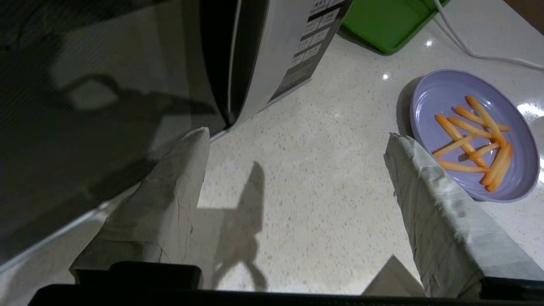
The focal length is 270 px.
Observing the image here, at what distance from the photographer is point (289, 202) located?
0.286 m

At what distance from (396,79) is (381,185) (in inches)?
6.66

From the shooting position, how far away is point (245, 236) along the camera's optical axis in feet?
0.862

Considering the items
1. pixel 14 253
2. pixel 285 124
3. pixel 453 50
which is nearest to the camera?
pixel 14 253

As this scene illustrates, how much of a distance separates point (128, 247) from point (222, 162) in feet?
0.715

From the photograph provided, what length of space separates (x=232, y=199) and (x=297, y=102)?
0.471ft

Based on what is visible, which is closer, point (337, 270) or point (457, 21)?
point (337, 270)

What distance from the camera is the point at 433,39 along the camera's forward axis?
0.449m

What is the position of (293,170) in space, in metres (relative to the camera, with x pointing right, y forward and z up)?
(0.021, 0.300, -0.018)

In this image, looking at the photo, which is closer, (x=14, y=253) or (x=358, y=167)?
(x=14, y=253)

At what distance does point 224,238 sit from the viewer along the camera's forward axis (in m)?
0.258

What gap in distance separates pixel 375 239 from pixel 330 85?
0.646 ft

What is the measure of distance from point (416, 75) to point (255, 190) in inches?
12.06

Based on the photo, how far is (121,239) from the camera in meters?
0.070

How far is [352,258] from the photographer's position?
0.918 ft

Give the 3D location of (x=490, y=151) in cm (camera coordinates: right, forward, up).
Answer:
(29.1, 36.5, 0.4)

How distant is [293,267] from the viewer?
26.3 centimetres

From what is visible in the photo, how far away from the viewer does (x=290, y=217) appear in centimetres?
28.0

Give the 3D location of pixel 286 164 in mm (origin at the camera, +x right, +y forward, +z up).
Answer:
(14, 301, -11)

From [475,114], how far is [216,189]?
0.381 meters

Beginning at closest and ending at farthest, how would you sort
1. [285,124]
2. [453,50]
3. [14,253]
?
[14,253] < [285,124] < [453,50]

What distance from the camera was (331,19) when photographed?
0.739ft

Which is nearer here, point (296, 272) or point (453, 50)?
point (296, 272)
